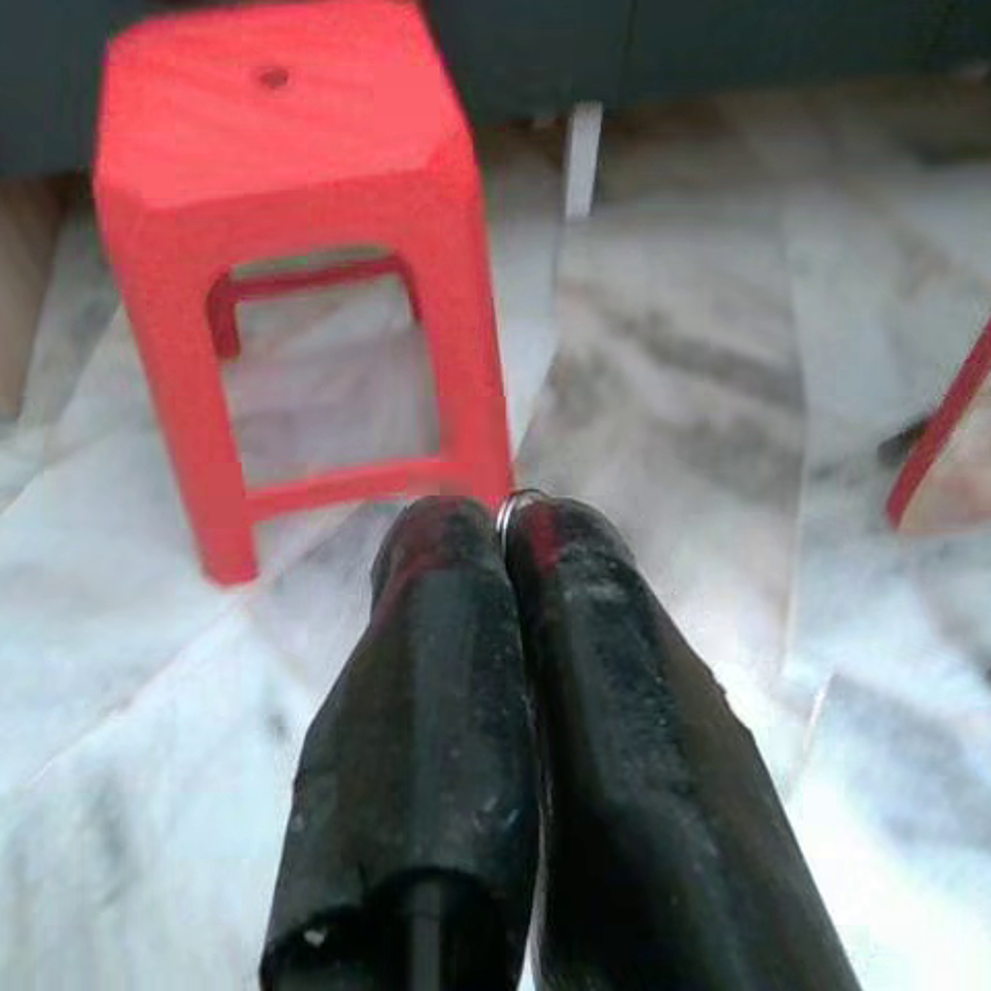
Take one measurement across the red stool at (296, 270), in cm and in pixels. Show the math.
Actual size ≈ 27.3 cm
Edges: (130, 320), (482, 215)
Size in pixels = √((482 - 130)² + (320 - 215)²) = 367 px
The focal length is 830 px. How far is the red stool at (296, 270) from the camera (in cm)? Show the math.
Depth = focal length × actual size / size in pixels = 830 × 27.3 / 367 = 61.7 cm
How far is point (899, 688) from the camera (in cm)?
77.4
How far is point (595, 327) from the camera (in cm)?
106.2
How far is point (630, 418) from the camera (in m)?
0.971
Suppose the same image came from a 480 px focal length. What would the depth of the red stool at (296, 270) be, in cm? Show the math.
Depth = focal length × actual size / size in pixels = 480 × 27.3 / 367 = 35.7 cm
